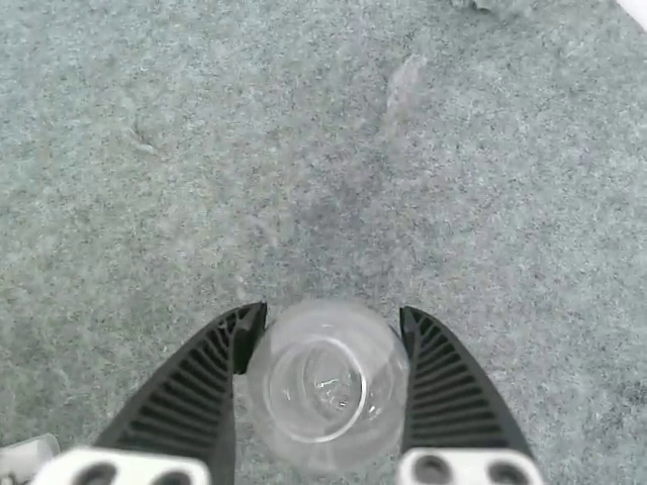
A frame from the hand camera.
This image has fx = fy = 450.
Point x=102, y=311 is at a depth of 249 mm.
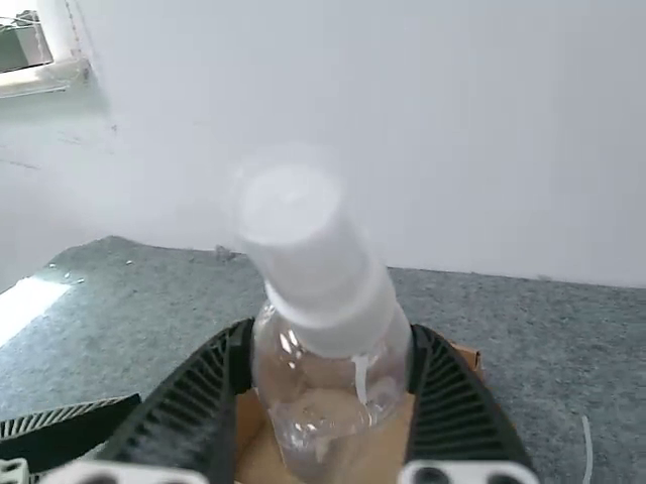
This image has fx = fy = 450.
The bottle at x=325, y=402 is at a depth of 119 mm.
